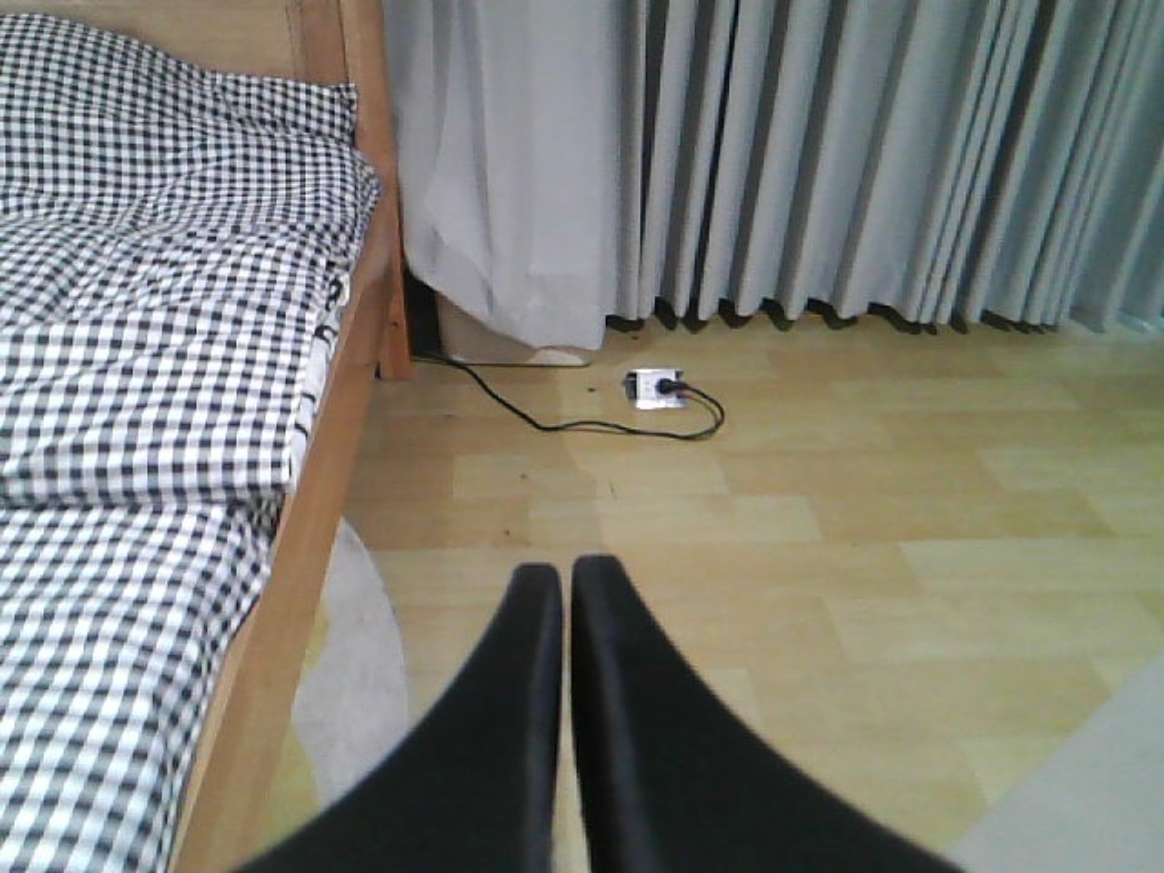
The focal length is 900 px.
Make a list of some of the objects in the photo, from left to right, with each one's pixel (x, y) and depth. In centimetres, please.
black and white checkered blanket: [179, 242], 109.2 cm
wooden bed: [226, 795], 73.7 cm
gray curtain: [566, 166], 177.1 cm
white power socket box: [639, 384], 190.3 cm
black power cable: [666, 386], 189.7 cm

